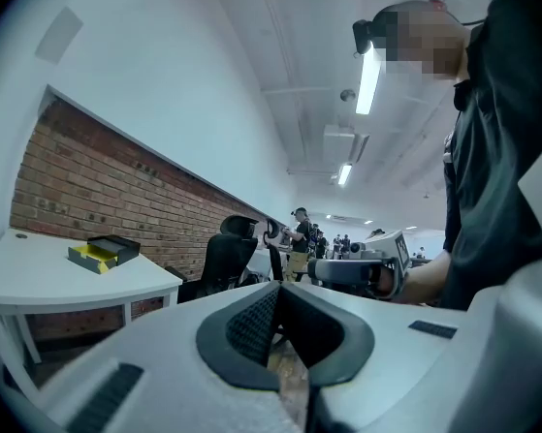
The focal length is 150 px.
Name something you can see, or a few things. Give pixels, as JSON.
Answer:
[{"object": "container", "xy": [117, 248]}]

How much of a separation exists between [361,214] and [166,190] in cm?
463.9

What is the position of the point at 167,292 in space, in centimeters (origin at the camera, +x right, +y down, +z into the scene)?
(-48.8, 35.9, 57.6)

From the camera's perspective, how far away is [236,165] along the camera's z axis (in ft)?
5.675

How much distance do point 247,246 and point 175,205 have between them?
741 mm

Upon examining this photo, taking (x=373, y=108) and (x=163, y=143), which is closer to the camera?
(x=163, y=143)

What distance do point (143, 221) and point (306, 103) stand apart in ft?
9.031

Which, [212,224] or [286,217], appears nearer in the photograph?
[212,224]

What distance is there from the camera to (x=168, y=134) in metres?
0.841

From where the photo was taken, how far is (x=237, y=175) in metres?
1.788

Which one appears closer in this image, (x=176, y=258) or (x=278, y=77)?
(x=176, y=258)

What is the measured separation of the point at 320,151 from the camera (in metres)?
3.320

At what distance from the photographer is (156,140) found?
777mm

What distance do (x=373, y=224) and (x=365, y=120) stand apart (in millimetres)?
3041

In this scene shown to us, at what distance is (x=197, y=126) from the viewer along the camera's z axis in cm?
106.1

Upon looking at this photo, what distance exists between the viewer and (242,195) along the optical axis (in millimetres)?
2009

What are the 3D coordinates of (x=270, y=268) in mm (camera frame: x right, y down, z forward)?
(-18, 784, 2138)

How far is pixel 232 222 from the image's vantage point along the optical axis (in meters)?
1.043
